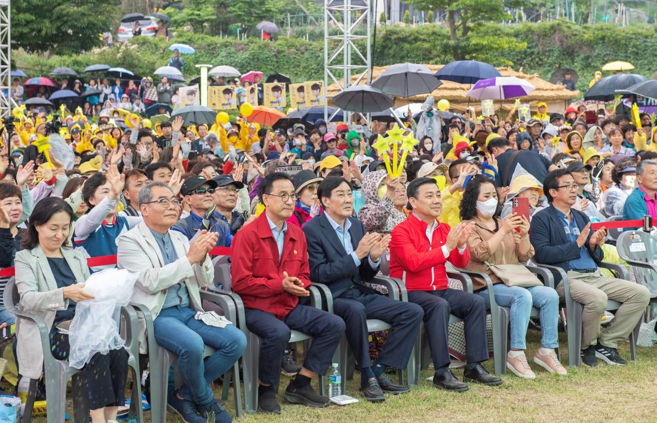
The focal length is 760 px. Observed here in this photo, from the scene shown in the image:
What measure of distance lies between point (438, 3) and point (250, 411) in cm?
2817

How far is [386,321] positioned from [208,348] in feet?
4.33

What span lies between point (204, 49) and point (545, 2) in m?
18.2

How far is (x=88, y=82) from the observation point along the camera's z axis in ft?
88.8

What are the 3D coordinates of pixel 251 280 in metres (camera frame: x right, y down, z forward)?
(-0.49, 0.44, 4.88)

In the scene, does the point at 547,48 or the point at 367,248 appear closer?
the point at 367,248

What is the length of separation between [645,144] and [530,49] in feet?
79.4

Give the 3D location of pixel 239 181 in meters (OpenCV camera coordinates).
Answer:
(-0.72, -0.24, 6.18)

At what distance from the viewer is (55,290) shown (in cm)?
420

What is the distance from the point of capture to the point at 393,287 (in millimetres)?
5402

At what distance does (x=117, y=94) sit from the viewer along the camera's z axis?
982 inches

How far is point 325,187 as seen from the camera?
5434mm

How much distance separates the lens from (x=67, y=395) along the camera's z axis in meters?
5.09

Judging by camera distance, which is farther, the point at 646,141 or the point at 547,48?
the point at 547,48

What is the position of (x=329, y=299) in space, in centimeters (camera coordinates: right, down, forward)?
(1, 59, 511)

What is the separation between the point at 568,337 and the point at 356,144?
5.79 m

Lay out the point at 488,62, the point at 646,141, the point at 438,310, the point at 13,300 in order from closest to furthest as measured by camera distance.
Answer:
the point at 13,300
the point at 438,310
the point at 646,141
the point at 488,62

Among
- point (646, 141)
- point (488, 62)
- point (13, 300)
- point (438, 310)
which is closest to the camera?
point (13, 300)

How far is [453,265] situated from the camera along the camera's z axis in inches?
232

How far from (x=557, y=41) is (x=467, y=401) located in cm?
3172

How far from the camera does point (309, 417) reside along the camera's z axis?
4645 millimetres

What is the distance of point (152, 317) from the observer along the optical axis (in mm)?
4391

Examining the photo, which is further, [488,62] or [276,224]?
[488,62]
